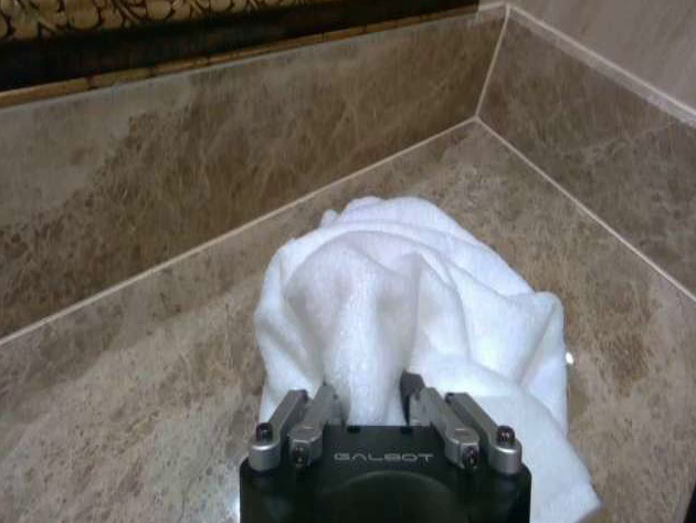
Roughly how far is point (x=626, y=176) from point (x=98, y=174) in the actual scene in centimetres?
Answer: 51.9 centimetres.
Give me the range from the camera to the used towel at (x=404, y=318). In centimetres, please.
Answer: 19.8 centimetres.
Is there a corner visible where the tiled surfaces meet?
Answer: Yes, there is.
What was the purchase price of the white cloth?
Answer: The photo cannot tell its price.
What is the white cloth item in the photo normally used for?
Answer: Drying or wiping things.
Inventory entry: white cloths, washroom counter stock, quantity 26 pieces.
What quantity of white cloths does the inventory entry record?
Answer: The inventory entry records a quantity of 26 pieces.
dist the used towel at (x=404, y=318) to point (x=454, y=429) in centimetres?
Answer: 7.5 centimetres.
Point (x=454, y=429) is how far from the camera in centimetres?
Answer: 12.6 centimetres.
